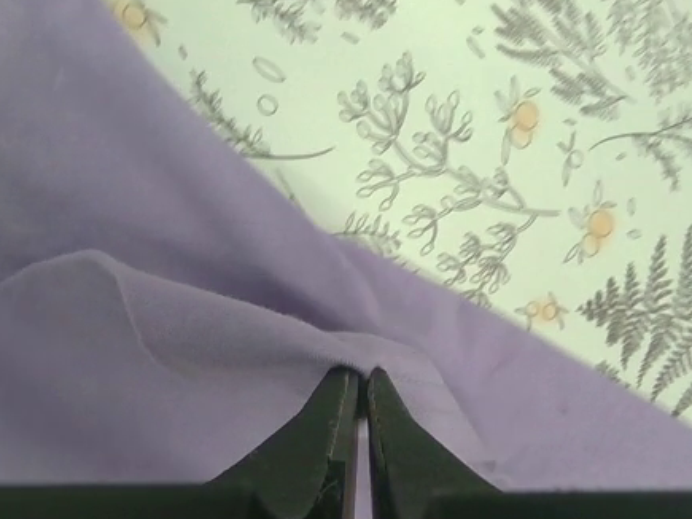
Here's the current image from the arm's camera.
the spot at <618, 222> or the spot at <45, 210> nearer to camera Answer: the spot at <45, 210>
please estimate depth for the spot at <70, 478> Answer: 7.1 inches
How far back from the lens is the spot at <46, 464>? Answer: 7.0 inches
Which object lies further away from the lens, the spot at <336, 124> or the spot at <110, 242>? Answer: the spot at <336, 124>
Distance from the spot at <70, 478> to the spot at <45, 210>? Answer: 3.1 inches
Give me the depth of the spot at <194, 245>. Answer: 7.7 inches
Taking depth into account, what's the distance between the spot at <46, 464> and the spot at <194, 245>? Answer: 3.0 inches
